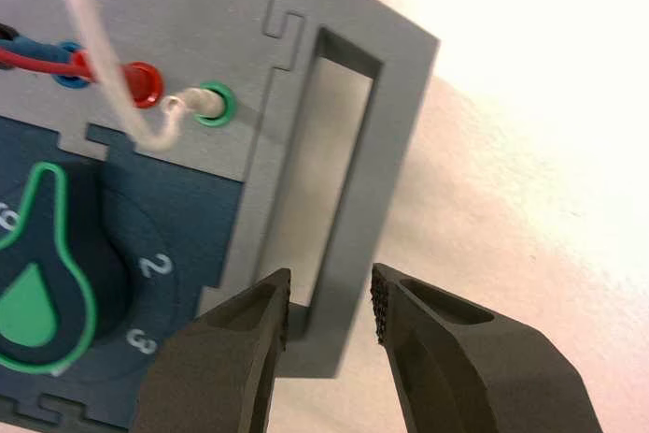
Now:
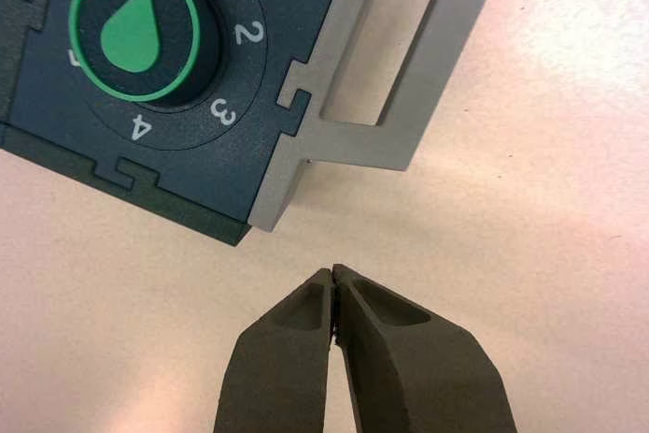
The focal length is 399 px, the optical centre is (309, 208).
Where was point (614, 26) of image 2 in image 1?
[599, 278]
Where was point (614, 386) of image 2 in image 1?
out of view
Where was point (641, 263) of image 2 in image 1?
out of view
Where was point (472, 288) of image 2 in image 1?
out of view
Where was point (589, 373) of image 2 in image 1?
out of view
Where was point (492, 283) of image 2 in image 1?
out of view
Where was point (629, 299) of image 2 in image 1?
out of view
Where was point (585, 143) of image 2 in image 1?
hidden
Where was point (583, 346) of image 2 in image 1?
out of view
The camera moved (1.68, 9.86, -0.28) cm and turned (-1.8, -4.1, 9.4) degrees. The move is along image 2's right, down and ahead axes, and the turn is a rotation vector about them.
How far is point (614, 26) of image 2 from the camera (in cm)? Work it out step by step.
Match in image 1: (599, 278)
Lens distortion: small
With the camera's turn undone = (599, 278) rotated by (1.8, 4.1, -9.4) degrees = (651, 216)
Disparity in y = 216 − 26 = 190 px
Pixels from centre = 216 − 208 = 8 px
Depth = (focal length × move down − pixels from centre × move ahead) ÷ disparity = (399 × 9.86 − 8 × (-0.28)) ÷ 190 = (3934.14 − (-2.24)) ÷ 190 = 3936.38 ÷ 190 = 20.7 cm
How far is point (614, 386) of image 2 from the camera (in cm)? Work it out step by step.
Match in image 1: out of view, so can't triangulate
Depth ≈ 24.6 cm
